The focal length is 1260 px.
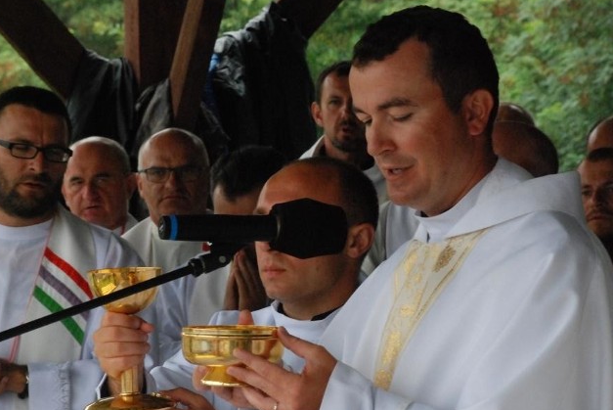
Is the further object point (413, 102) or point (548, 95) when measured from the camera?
point (548, 95)

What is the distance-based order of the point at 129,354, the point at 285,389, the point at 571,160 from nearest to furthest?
the point at 285,389 → the point at 129,354 → the point at 571,160

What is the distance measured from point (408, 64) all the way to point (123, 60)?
467 centimetres

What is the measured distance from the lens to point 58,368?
14.6 feet

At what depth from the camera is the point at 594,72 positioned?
44.7ft

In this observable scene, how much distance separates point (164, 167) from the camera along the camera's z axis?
619 centimetres

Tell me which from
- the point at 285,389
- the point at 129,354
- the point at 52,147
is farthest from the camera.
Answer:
the point at 52,147

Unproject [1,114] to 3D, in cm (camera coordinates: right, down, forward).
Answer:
(-113, -33, 464)

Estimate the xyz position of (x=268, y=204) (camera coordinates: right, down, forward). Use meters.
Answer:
(-0.11, 0.00, 3.75)

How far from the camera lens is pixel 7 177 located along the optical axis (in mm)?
4617

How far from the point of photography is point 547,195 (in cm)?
298

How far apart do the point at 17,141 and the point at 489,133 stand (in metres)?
2.06

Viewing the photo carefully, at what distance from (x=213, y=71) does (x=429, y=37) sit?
462cm

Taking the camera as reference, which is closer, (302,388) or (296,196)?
(302,388)

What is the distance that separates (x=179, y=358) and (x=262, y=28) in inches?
159

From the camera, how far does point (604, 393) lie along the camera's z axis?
8.82ft

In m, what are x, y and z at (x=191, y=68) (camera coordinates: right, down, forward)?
(-0.63, -0.75, 6.89)

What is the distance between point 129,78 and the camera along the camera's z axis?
7450 mm

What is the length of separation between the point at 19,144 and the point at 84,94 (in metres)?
2.93

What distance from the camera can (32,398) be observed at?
4413 mm

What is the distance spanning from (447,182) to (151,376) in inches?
50.3

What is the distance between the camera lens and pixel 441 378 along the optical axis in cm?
287

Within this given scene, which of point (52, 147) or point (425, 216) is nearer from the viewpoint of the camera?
point (425, 216)
